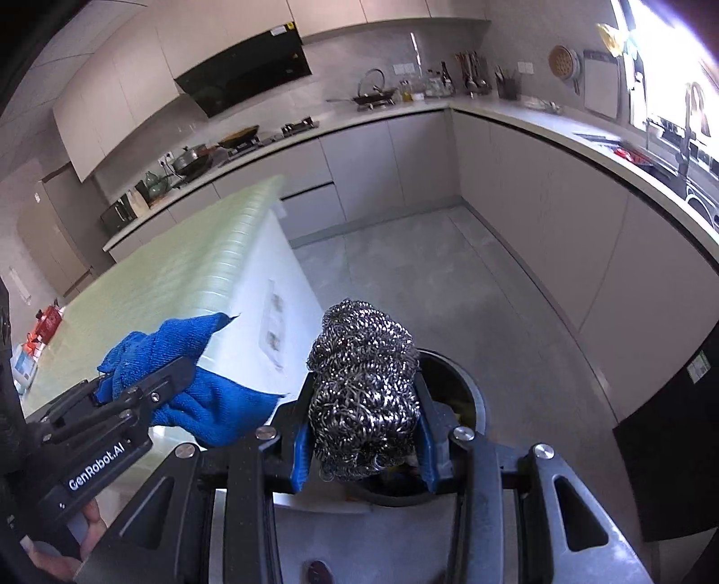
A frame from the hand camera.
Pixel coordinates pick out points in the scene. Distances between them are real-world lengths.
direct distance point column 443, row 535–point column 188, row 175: 2600mm
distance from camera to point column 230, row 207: 580mm
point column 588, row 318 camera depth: 831mm
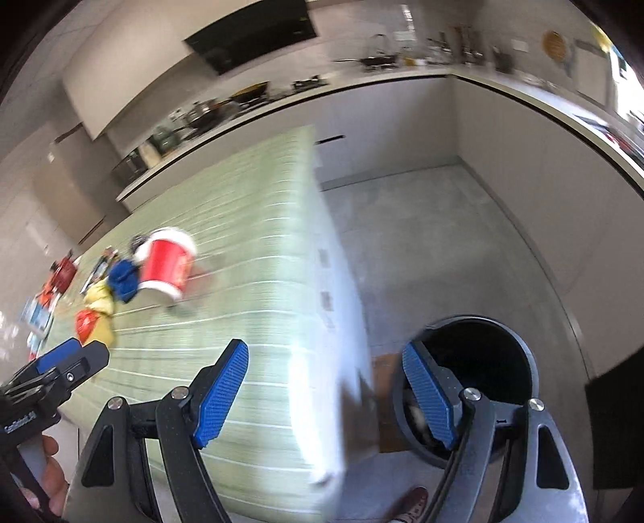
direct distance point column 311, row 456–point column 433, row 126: 1927mm
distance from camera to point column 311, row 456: 143mm
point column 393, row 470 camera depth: 703mm
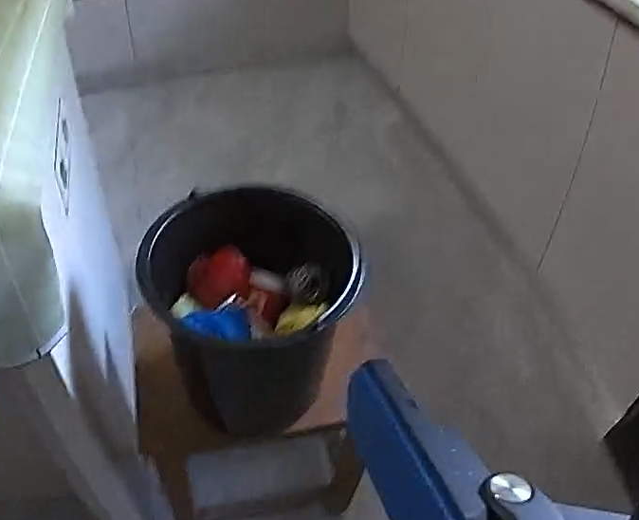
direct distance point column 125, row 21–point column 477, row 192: 1390mm
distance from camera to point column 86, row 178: 965mm
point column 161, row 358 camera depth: 802mm
